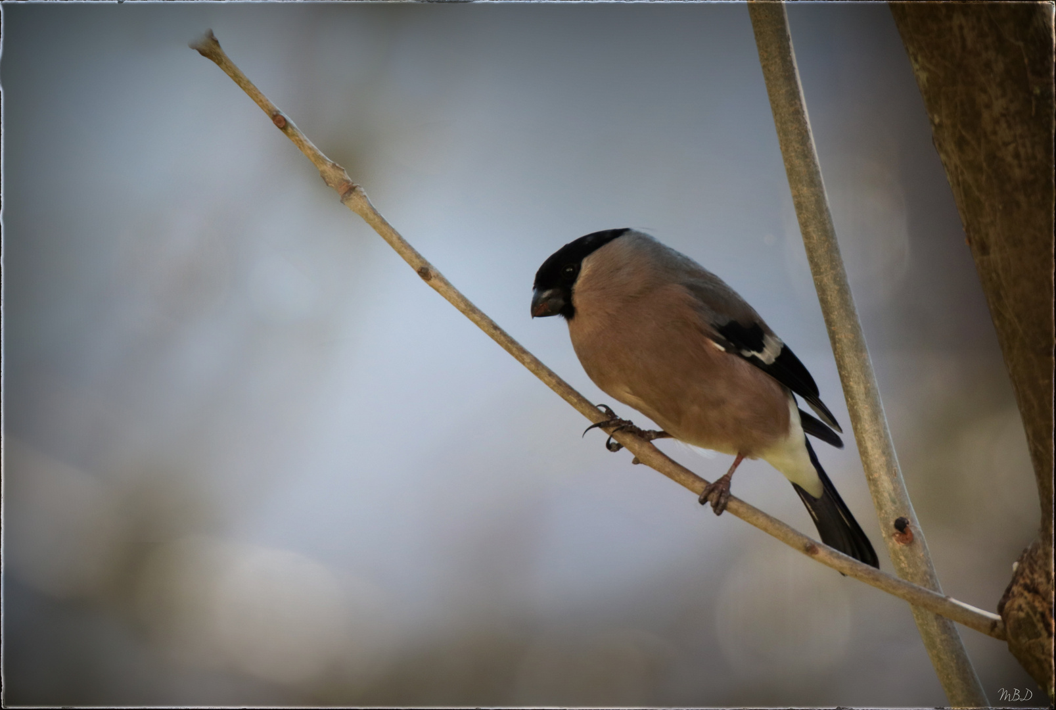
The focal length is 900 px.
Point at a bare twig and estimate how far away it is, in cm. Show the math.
Location: (577, 398)
Endpoints: (196, 50), (1001, 633)
Span in pixels = sqrt((1001 - 196)**2 + (633 - 50)**2) = 994 px
Real span ~ 29.0 cm
Depth = focal length * real span / span in pixels = 900 * 29.0 / 994 = 26.3 cm
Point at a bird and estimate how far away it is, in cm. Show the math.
Location: (692, 368)
Endpoints: (563, 247), (876, 561)
Span in pixels = sqrt((876 - 563)**2 + (561 - 247)**2) = 443 px
Real span ~ 15.0 cm
Depth = focal length * real span / span in pixels = 900 * 15.0 / 443 = 30.5 cm
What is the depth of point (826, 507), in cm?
32.0
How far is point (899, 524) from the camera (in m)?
0.26
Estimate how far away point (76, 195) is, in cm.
36.4
